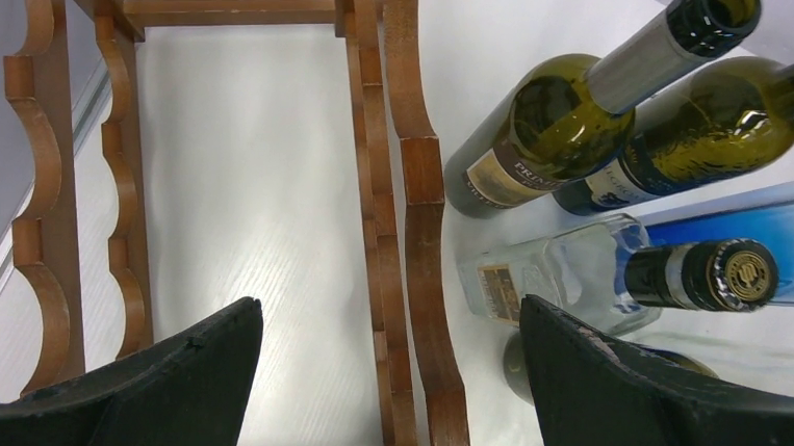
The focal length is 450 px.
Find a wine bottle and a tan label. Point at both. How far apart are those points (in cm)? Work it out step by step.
Wine bottle: pixel (552, 135), depth ≈ 25.7 cm
Tan label: pixel (500, 293), depth ≈ 34.0 cm
Difference across the image ≈ 9.9 cm
Depth difference = 34.0 - 25.7 = 8.3 cm
Distance = sqrt(difference across the image^2 + depth difference^2) = sqrt(9.9^2 + 8.3^2) = 12.9 cm
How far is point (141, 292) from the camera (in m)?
0.38
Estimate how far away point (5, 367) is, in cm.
38.0
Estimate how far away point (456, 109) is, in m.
0.45
